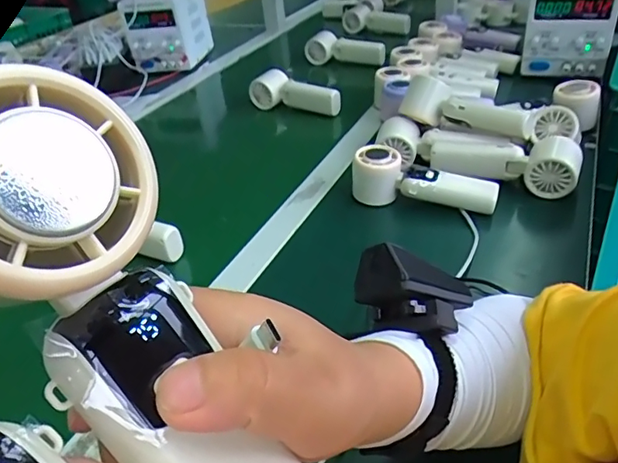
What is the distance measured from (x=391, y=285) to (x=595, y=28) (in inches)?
26.82

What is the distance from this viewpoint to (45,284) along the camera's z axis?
115 mm

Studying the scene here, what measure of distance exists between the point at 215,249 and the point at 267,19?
711mm

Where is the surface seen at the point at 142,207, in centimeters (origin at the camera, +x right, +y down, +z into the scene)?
(-4.4, -0.6, 13.5)

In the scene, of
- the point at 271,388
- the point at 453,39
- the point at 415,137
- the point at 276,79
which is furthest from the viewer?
the point at 453,39

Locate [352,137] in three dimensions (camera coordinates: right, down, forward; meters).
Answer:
(0.070, -0.152, 0.816)

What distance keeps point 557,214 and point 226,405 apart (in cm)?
55.1

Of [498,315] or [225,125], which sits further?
[225,125]

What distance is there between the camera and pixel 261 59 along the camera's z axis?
137.4 centimetres

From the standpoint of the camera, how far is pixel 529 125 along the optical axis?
594 millimetres

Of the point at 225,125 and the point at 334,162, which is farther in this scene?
the point at 225,125

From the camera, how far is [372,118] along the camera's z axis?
83.3 centimetres

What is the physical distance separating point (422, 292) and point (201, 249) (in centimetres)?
89.5

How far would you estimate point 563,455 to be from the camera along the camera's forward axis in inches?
10.25

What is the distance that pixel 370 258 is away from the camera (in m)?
0.26

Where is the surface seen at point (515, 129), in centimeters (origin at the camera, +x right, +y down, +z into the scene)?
(24.5, -12.1, 60.0)

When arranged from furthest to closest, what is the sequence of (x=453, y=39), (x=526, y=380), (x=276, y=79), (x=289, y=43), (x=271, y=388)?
(x=289, y=43)
(x=453, y=39)
(x=276, y=79)
(x=526, y=380)
(x=271, y=388)

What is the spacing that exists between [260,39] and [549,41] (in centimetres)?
91.5

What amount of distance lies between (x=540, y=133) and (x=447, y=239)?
177mm

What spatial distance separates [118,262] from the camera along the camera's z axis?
12.8 cm

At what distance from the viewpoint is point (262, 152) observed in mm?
953

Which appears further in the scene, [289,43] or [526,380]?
[289,43]

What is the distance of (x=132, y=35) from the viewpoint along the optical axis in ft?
3.63
